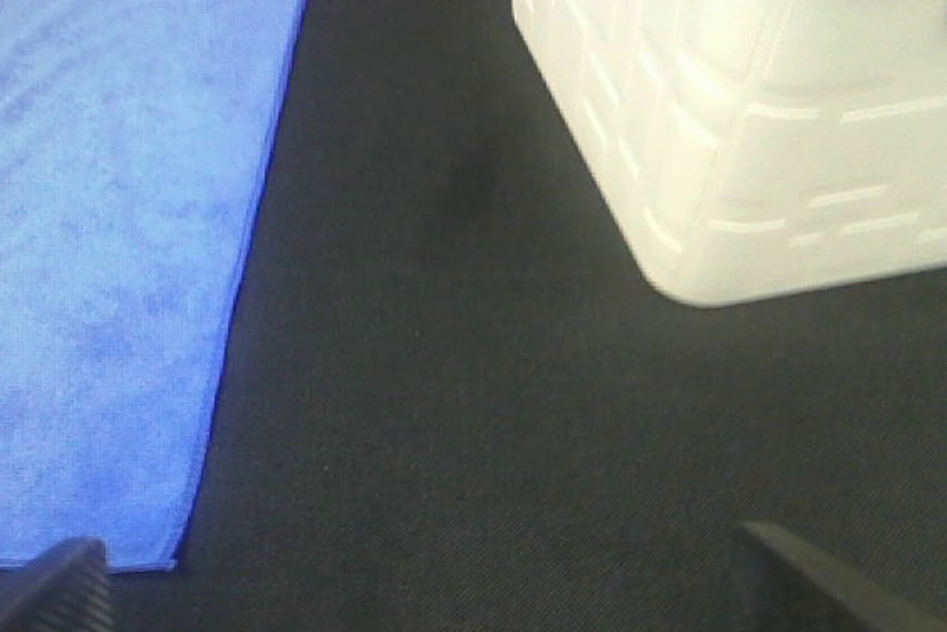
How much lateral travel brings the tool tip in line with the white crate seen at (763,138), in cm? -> 14.0cm to the right
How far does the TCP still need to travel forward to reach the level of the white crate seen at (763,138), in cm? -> roughly 23.1cm
